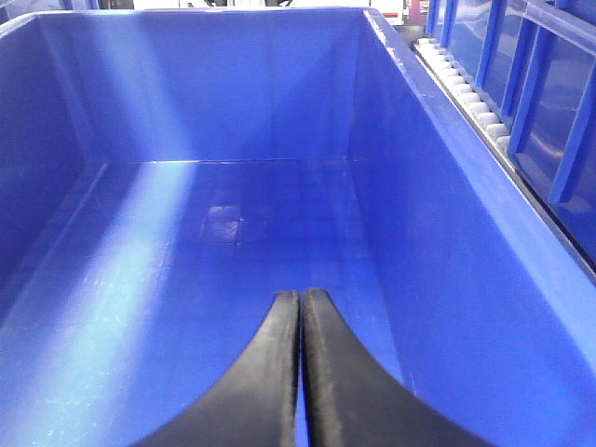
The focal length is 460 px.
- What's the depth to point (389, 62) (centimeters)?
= 34.2
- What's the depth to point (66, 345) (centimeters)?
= 32.8
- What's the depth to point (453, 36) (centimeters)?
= 79.6
